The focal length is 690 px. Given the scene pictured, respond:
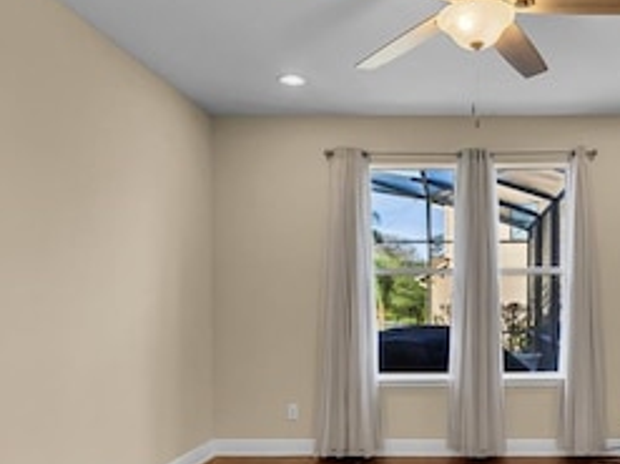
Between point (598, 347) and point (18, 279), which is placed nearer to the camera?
point (18, 279)

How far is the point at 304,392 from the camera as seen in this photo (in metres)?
5.38

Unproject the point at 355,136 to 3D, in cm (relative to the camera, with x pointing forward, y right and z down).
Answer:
(550, 40, -72)

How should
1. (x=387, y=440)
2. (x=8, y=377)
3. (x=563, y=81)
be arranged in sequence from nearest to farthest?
(x=8, y=377)
(x=563, y=81)
(x=387, y=440)

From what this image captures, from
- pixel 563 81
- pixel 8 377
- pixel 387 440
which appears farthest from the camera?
pixel 387 440

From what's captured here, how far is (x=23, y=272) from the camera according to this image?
340 centimetres

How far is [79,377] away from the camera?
3.77m

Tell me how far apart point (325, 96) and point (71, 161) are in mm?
1839

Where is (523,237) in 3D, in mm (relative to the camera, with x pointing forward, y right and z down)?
(5341, 1721, 41)

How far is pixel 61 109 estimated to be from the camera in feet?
12.4

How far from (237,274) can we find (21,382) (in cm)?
241

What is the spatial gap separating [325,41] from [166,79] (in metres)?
1.33

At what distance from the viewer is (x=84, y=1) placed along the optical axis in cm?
374

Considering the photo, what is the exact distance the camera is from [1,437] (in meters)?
3.18

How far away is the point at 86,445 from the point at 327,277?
2.10 m

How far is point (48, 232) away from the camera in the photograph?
360 centimetres

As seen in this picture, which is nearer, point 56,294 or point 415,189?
point 56,294

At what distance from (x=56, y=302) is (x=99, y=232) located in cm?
54

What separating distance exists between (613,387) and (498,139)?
6.97 feet

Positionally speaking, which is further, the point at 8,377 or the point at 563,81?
the point at 563,81

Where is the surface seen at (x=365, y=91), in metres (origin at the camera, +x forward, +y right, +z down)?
(4.85, 0.42, -0.94)

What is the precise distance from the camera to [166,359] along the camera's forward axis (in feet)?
15.7

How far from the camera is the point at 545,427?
16.3 feet
